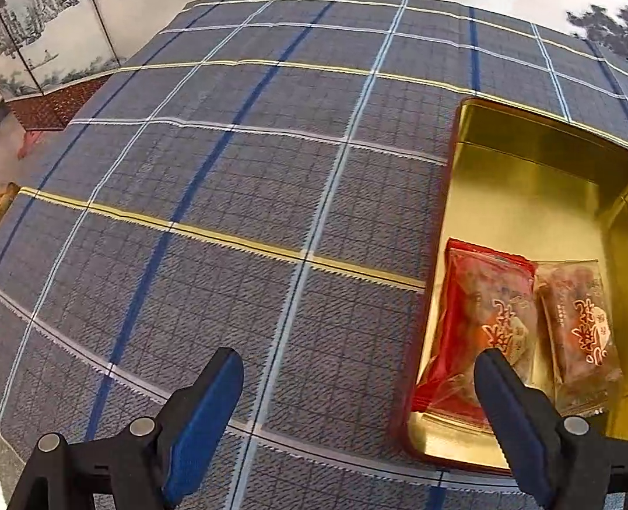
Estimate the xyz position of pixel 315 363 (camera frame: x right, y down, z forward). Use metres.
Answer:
(0.000, 0.059, 0.191)

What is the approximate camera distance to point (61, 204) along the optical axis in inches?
11.01

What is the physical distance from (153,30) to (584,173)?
3.579 feet

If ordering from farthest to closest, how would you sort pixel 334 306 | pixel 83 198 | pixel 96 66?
pixel 96 66
pixel 83 198
pixel 334 306

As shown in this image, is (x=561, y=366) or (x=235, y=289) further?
(x=235, y=289)

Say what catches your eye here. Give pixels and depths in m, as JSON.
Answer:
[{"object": "red snack bag", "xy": [478, 317], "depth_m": 0.155}, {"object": "tin", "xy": [583, 171], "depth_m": 0.230}]

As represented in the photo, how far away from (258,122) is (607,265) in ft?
1.010

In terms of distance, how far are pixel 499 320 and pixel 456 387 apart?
0.039m

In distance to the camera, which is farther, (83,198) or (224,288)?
(83,198)

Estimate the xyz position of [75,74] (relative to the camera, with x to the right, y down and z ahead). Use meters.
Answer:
(-0.958, -0.690, 1.044)

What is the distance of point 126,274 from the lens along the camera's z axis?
0.761ft

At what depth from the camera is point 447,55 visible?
34.0 centimetres

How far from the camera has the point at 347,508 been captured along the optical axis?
0.488ft

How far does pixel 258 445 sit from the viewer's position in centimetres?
17.1

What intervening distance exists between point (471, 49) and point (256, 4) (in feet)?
1.111

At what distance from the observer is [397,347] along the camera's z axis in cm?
19.1

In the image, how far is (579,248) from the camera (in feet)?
0.683

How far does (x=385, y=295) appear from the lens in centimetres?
20.7
